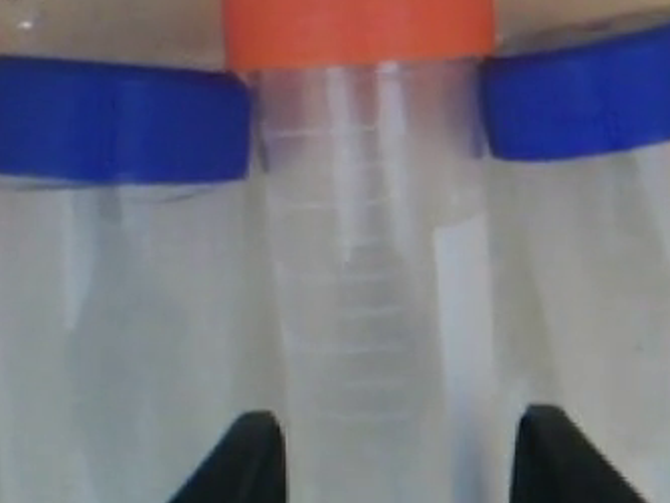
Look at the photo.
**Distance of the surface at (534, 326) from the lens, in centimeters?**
15.0 centimeters

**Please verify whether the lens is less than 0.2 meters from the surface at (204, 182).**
yep

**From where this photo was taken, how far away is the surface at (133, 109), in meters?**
0.120 meters

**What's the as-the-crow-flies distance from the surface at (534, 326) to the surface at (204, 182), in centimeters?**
5.5 centimeters

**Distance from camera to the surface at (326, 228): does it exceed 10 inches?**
nope

